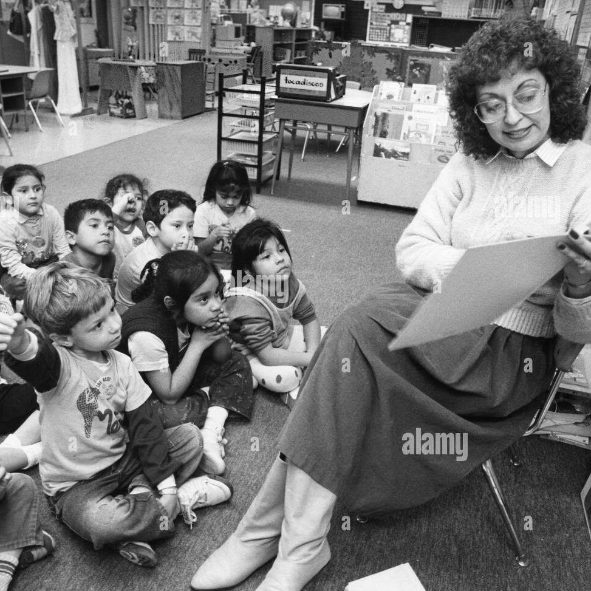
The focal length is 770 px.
Query: How wide does the hand have to open to take the child's sneaker located at (202,495)?
Result: About 0.07 m across.
Query: how long is the thing, the eyeglasses
Result: Approximately 0.14 m.
Query: Would you say the child's sneaker located at (202,495) or the teacher is farther from the camera?
Result: It's the child's sneaker.
